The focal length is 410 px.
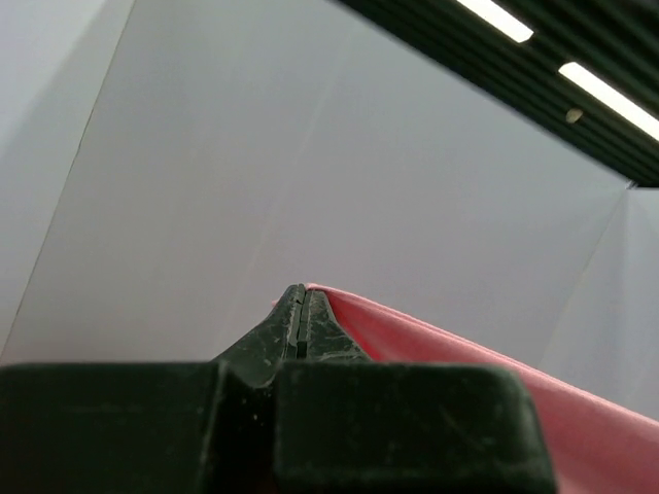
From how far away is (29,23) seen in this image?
0.464 m

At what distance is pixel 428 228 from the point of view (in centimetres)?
95.0

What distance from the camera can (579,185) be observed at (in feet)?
3.360

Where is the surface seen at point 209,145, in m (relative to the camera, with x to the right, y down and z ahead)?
(-0.221, -0.208, 0.795)

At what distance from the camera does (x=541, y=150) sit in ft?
3.218

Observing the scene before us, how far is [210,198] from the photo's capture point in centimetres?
81.6

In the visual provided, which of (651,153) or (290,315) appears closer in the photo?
(290,315)

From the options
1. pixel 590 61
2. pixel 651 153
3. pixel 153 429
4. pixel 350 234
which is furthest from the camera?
pixel 651 153

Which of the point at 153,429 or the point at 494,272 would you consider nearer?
the point at 153,429

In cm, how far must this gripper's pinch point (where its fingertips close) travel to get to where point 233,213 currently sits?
71.4

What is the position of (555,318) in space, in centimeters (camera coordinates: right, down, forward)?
(63.2, 18.3, 108.4)

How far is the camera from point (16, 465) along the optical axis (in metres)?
0.030

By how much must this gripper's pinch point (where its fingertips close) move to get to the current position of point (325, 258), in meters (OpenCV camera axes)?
(0.014, 0.001, 0.755)

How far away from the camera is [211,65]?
0.766 m

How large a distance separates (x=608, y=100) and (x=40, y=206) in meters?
2.963

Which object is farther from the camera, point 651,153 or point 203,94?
point 651,153

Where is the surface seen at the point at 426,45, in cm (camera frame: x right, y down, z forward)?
(68.0, -132.9, 259.8)

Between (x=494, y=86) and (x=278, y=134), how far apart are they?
7.387 ft

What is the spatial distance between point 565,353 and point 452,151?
0.596 meters

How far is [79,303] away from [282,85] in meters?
0.589

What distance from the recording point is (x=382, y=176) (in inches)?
35.36

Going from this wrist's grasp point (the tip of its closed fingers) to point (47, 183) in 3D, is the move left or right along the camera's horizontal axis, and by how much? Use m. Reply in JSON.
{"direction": "left", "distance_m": 0.458}

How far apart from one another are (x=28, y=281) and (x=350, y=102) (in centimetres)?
72.6

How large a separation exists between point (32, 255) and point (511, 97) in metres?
2.737

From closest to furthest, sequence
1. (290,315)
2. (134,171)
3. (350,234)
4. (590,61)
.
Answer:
(290,315)
(134,171)
(350,234)
(590,61)

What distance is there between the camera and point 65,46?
1.839ft

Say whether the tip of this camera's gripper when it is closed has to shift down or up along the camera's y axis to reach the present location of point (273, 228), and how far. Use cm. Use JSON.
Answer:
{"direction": "up", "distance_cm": 6.3}
